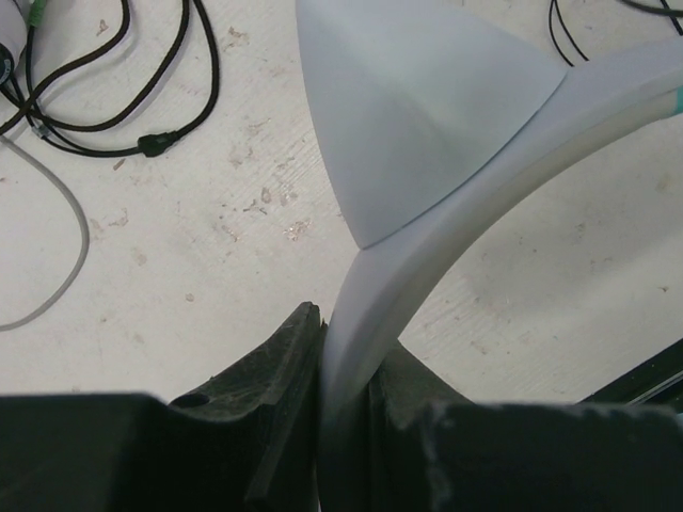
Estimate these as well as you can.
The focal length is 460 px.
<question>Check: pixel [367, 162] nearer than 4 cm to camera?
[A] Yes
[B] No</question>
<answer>[B] No</answer>
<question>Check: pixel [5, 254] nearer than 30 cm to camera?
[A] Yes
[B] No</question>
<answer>[B] No</answer>
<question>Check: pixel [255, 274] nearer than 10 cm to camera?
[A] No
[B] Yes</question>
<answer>[A] No</answer>
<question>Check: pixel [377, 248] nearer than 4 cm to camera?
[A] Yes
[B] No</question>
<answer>[B] No</answer>
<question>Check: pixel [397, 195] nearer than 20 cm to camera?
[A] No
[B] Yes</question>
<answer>[B] Yes</answer>
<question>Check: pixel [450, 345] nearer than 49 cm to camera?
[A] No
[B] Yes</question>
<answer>[B] Yes</answer>
